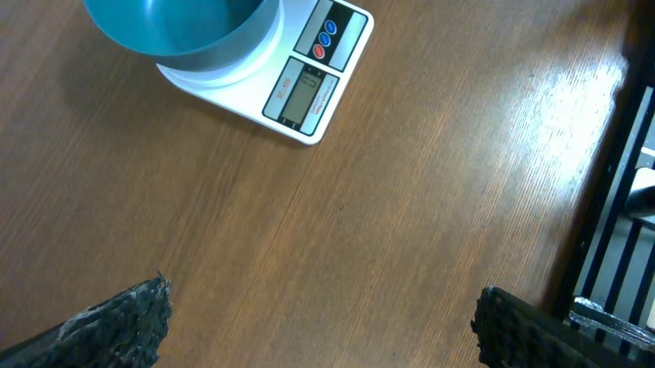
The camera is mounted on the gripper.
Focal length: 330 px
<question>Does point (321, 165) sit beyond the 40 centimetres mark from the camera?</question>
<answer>No.</answer>
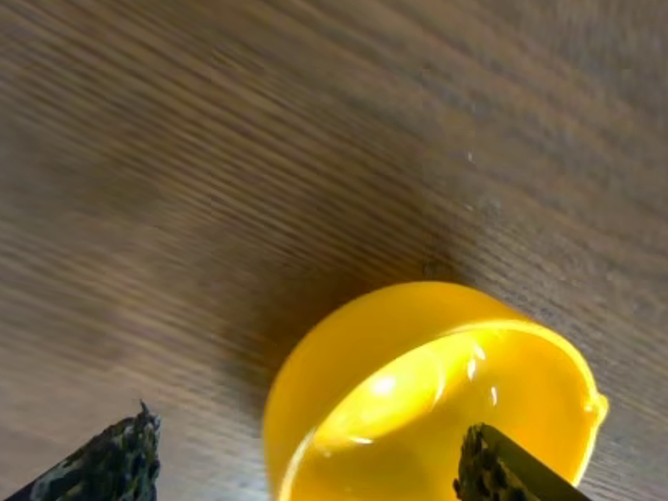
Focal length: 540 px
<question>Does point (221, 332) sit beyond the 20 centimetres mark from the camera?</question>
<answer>No.</answer>
